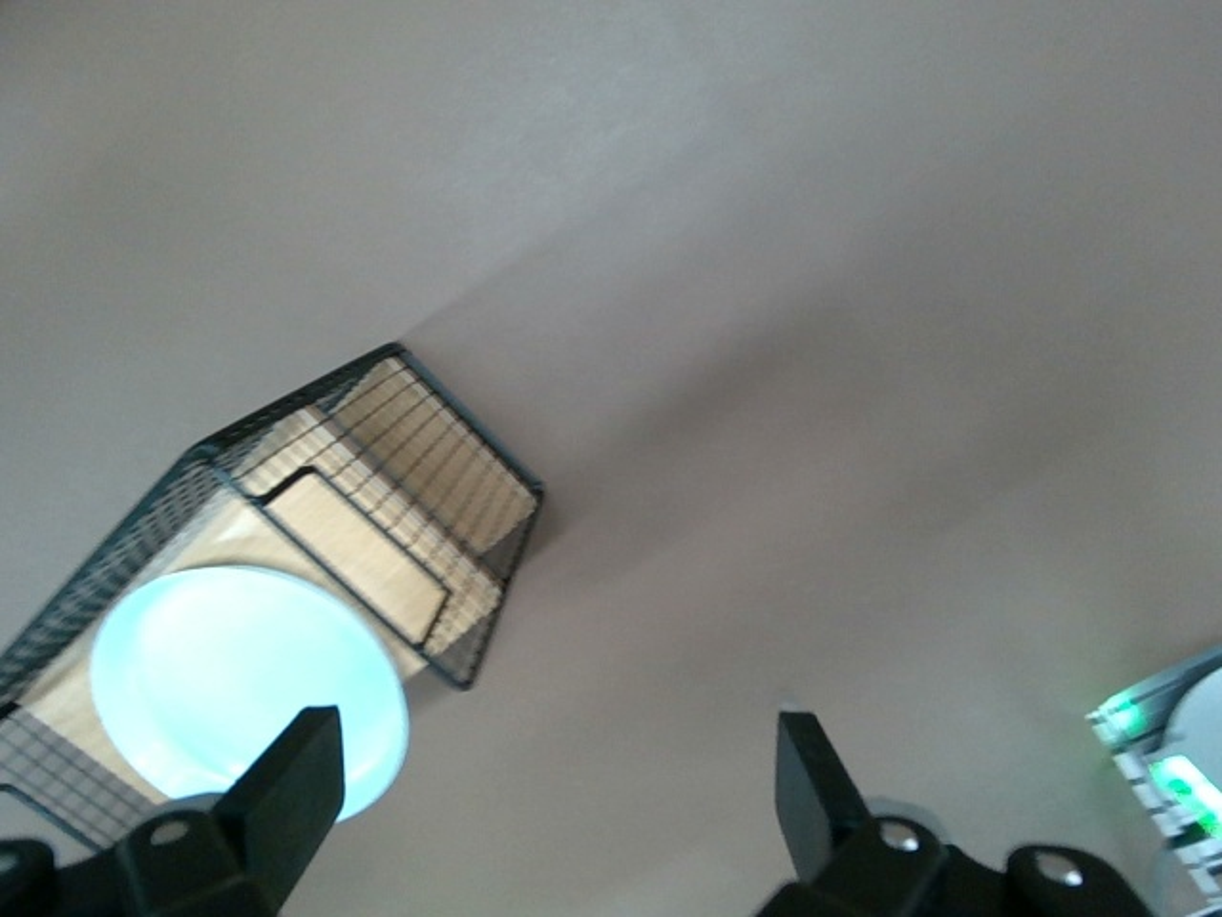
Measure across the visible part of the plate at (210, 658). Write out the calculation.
Physical span ≈ 18.4 cm
Opposite edges: (92, 667), (405, 706)
Apparent span = √((405 - 92)² + (706 - 667)²) = 315 px
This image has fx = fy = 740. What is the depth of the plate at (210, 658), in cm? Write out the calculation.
Distance = focal length × physical span / apparent span = 740 × 18.4 / 315 = 43.2 cm
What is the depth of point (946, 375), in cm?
52.2
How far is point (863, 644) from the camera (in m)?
0.602
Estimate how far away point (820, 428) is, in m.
0.540
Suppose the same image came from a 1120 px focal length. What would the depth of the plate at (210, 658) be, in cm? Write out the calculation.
Distance = focal length × physical span / apparent span = 1120 × 18.4 / 315 = 65.4 cm
